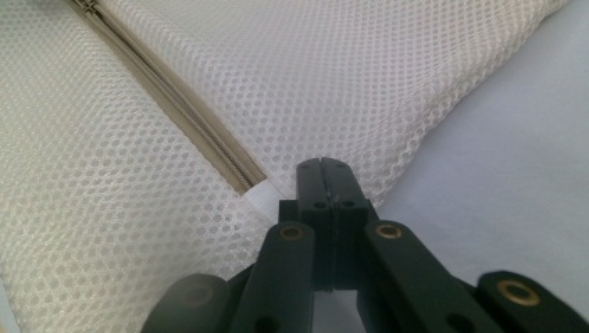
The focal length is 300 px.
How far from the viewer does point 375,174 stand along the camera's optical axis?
3.78 inches

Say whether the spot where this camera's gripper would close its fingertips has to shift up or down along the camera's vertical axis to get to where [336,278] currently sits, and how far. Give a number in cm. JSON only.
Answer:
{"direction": "down", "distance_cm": 2.2}

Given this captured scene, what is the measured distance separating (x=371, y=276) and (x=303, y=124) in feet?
0.20

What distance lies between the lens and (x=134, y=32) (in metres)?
0.16

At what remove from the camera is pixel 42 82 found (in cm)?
14.2

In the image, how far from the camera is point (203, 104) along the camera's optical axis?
11.8 centimetres

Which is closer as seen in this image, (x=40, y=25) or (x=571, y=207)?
(x=571, y=207)

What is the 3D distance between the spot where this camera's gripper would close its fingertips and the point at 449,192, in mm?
58

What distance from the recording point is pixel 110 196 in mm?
96

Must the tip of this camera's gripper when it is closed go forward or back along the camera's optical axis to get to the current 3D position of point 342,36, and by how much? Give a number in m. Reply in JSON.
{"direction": "forward", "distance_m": 0.049}

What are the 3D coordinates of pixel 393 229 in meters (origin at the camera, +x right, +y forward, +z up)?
(0.023, 0.068, -0.014)

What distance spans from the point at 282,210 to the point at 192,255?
0.03 m

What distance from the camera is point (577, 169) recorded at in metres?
0.13

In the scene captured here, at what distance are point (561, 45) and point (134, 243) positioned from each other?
0.729ft

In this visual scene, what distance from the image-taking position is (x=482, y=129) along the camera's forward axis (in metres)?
0.14

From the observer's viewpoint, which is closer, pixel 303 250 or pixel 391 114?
pixel 303 250

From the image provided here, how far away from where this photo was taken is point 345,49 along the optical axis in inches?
6.05

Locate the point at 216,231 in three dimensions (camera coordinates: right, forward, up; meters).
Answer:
(-0.023, 0.089, -0.019)

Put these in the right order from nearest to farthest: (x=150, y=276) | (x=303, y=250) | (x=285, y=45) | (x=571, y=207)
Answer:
(x=303, y=250), (x=150, y=276), (x=571, y=207), (x=285, y=45)

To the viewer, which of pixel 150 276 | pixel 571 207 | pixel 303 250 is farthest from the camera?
pixel 571 207

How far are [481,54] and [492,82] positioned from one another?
15mm

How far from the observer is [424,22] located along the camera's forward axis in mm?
161

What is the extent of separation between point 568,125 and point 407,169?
0.275 feet

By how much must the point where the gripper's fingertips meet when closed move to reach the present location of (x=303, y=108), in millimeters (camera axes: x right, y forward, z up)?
(-5, 4, 29)

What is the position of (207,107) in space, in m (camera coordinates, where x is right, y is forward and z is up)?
(-0.033, 0.117, 0.023)

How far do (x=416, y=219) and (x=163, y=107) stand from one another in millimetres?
111
